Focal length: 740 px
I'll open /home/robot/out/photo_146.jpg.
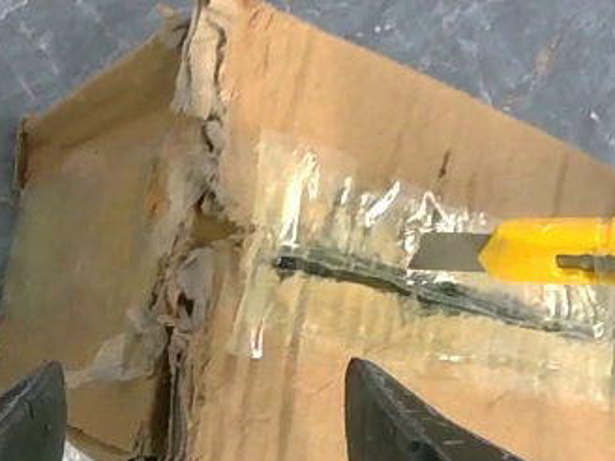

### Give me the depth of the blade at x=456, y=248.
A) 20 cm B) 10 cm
A) 20 cm

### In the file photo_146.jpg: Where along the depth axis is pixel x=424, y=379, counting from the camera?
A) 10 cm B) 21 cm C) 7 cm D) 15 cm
B) 21 cm

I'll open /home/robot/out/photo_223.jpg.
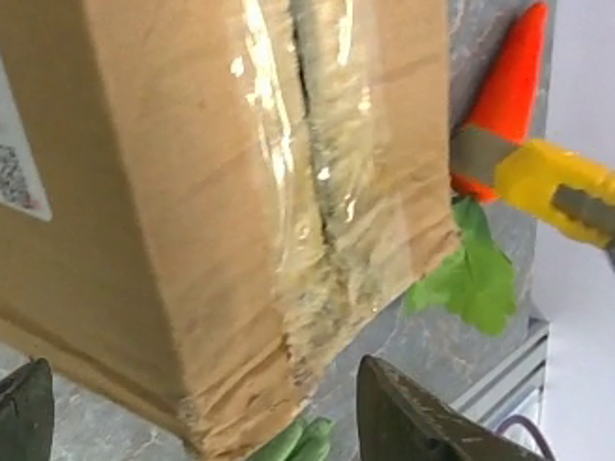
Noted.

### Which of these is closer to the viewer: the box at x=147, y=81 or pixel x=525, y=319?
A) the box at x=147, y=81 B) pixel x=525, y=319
A) the box at x=147, y=81

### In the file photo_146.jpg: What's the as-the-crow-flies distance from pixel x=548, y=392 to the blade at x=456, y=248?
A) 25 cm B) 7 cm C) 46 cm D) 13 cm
B) 7 cm

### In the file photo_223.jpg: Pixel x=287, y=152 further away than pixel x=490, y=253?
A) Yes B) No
B) No

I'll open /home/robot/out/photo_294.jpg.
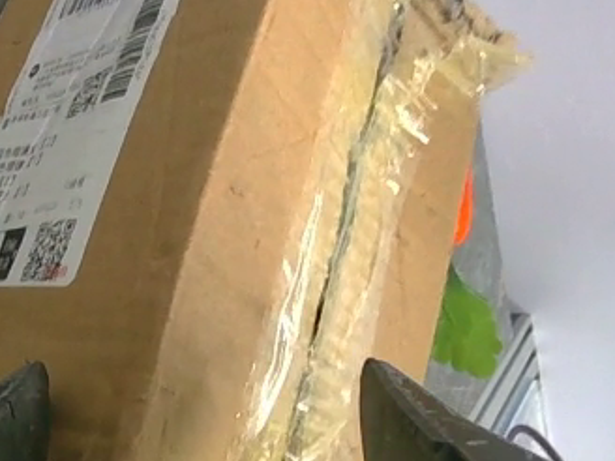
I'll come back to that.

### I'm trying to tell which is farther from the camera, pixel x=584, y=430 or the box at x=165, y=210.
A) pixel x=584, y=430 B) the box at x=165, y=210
A) pixel x=584, y=430

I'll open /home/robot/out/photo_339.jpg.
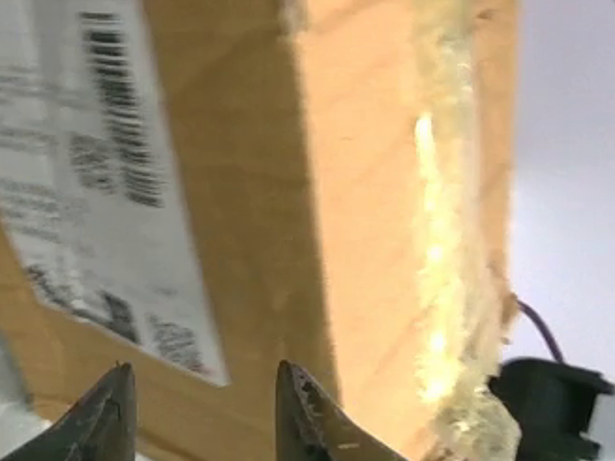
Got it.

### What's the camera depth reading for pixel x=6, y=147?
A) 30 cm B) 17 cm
B) 17 cm

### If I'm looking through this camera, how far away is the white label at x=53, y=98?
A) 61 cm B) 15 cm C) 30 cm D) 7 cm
B) 15 cm

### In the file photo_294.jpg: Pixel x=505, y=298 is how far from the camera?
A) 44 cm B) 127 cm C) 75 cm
C) 75 cm

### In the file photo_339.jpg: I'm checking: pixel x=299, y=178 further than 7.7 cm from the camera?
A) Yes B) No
A) Yes

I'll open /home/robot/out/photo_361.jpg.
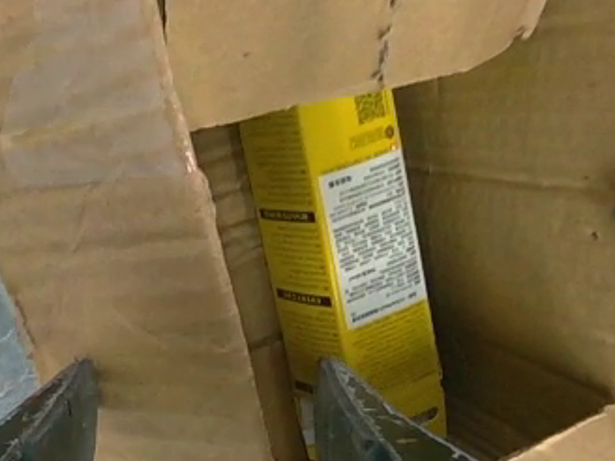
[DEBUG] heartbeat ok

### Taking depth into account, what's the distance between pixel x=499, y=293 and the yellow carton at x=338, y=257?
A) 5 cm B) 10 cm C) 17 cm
A) 5 cm

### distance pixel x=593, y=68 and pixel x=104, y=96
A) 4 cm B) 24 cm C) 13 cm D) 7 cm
C) 13 cm

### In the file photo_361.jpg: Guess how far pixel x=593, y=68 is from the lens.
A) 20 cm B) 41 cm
A) 20 cm

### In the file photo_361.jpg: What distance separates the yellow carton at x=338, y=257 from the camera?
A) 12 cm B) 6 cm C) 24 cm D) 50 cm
C) 24 cm

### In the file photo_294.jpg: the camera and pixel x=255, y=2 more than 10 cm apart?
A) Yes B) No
A) Yes

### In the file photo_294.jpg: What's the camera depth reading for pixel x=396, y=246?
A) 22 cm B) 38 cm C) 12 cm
A) 22 cm

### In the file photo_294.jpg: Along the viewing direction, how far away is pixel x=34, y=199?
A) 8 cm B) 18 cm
B) 18 cm

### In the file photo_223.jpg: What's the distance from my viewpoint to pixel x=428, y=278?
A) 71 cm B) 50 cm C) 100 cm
B) 50 cm

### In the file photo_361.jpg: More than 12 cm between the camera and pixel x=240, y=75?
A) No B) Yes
B) Yes

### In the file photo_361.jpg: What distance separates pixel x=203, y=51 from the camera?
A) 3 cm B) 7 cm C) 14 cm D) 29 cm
C) 14 cm

